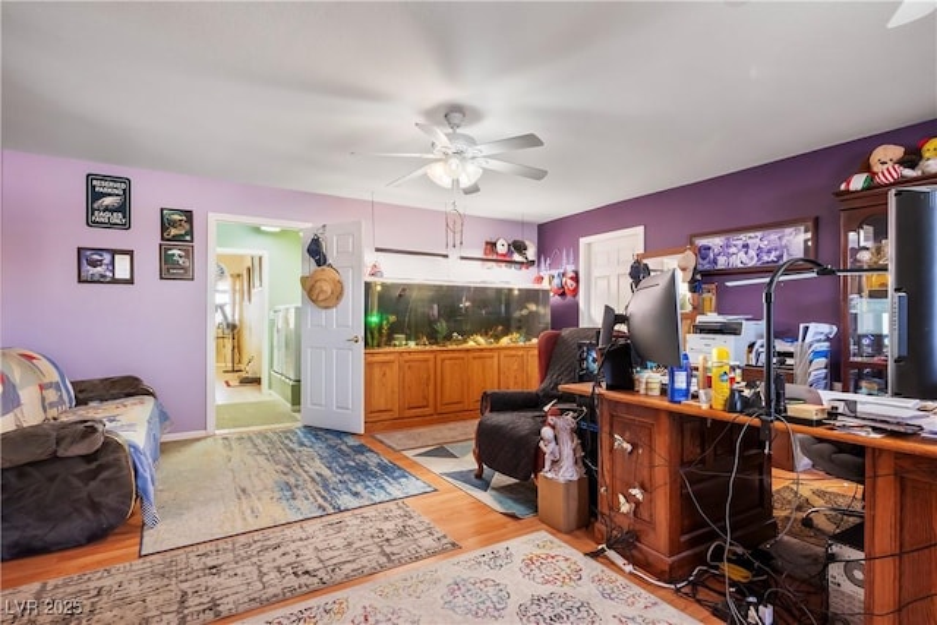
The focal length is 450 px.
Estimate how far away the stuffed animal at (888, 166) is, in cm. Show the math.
Opposite edges: (887, 144), (887, 184)
True size: about 26.1 cm
Apparent size = 184 - 144 = 40 px
Depth = focal length * true size / apparent size = 450 * 26.1 / 40 = 293.6 cm
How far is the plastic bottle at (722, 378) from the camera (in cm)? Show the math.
Opposite edges: (721, 346), (721, 410)
True size: about 24.4 cm
Apparent size = 410 - 346 = 64 px
Depth = focal length * true size / apparent size = 450 * 24.4 / 64 = 171.6 cm
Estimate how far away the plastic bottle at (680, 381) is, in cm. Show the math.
Opposite edges: (682, 352), (680, 402)
True size: about 20.7 cm
Apparent size = sqrt((682 - 680)^2 + (402 - 352)^2) = 50 px
Depth = focal length * true size / apparent size = 450 * 20.7 / 50 = 186.3 cm
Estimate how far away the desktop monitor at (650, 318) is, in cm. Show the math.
Opposite edges: (659, 272), (662, 366)
True size: about 38.0 cm
Apparent size = sqrt((662 - 659)^2 + (366 - 272)^2) = 94 px
Depth = focal length * true size / apparent size = 450 * 38.0 / 94 = 181.9 cm
